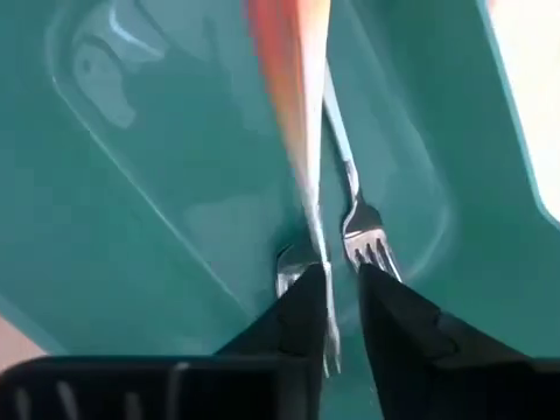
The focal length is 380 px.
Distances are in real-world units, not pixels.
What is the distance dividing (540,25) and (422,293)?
14.5 cm

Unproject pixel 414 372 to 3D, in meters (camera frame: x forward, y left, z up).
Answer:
(0.065, -0.024, -0.029)

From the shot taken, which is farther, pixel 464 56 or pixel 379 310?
pixel 464 56

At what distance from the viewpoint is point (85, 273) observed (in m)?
0.152

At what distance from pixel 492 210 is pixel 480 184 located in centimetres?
1.3

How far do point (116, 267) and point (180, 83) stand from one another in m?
0.076

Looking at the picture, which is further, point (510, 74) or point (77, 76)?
point (510, 74)

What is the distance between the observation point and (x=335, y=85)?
15.4cm

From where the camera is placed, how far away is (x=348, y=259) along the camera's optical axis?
0.173m

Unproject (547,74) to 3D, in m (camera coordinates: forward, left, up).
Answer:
(0.184, -0.140, 0.071)

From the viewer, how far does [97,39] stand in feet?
0.424

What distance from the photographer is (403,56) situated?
0.149 m

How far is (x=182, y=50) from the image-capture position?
0.136 m

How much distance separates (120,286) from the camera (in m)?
0.157

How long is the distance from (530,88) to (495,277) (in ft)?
0.339

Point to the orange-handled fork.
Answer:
(296, 130)

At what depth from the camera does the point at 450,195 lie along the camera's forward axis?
0.582 ft

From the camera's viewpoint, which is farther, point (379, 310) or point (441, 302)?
point (441, 302)
